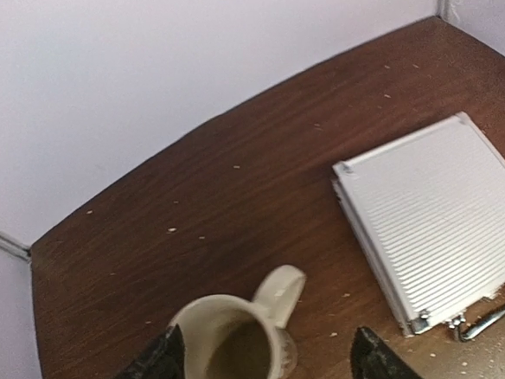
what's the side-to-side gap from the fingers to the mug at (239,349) 3.0 centimetres left
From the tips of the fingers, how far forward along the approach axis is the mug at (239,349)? 13.5 centimetres
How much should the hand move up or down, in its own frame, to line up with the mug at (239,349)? 19.7 centimetres down
